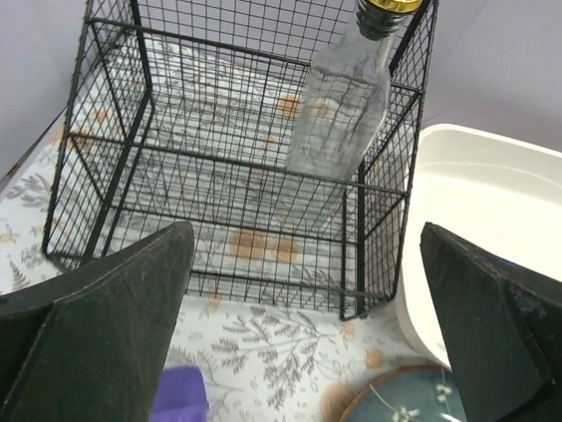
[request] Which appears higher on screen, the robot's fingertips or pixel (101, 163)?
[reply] pixel (101, 163)
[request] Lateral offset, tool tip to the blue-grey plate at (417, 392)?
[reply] right: 10.1cm
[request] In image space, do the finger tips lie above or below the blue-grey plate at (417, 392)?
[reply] above
